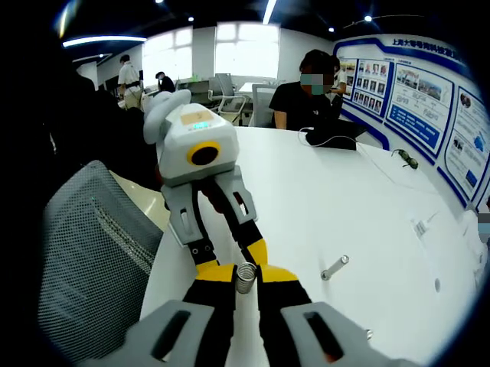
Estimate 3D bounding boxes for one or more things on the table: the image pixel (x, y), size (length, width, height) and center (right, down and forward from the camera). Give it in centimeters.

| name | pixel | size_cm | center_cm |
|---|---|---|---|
| silver metal bolt | [326, 274] | [1.3, 1.0, 5.9] | [11.5, 11.3, 16.6] |

